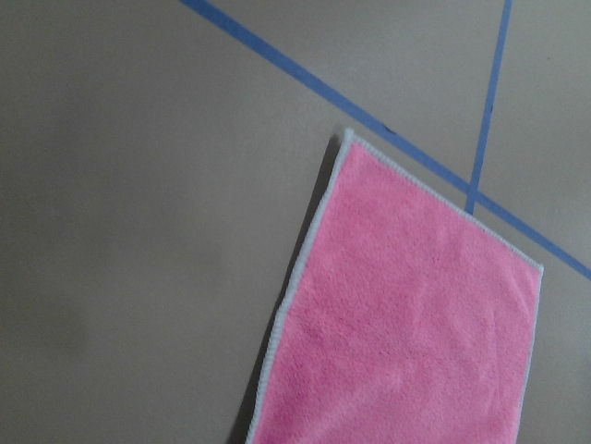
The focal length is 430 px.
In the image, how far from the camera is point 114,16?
0.214 metres

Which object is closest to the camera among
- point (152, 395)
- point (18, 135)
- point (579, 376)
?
point (18, 135)

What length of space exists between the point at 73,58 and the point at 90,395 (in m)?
0.158

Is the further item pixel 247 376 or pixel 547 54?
pixel 547 54

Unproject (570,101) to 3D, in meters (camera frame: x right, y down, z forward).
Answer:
(0.287, -0.128, 0.446)

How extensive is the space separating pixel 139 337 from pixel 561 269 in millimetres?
388

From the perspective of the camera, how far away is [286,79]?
26.6cm

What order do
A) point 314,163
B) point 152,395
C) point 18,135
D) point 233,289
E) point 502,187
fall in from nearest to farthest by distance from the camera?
point 18,135 → point 152,395 → point 233,289 → point 314,163 → point 502,187

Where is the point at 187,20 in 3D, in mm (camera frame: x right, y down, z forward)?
(-59, -111, 235)

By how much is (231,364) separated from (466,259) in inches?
7.94

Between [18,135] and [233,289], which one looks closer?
[18,135]

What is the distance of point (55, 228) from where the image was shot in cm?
19.5

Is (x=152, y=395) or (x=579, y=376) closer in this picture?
(x=152, y=395)

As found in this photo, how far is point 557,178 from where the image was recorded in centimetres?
42.1

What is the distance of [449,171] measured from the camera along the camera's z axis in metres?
0.337

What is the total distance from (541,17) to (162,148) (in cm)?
41.8

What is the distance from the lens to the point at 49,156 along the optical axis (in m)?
0.195

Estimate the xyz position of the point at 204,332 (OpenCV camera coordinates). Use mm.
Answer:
(-48, 57, 226)

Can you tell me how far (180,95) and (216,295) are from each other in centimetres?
10.9

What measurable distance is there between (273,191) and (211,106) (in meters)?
0.059

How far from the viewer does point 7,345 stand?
0.182 meters

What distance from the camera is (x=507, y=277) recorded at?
359 millimetres

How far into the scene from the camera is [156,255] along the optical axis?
0.217 m
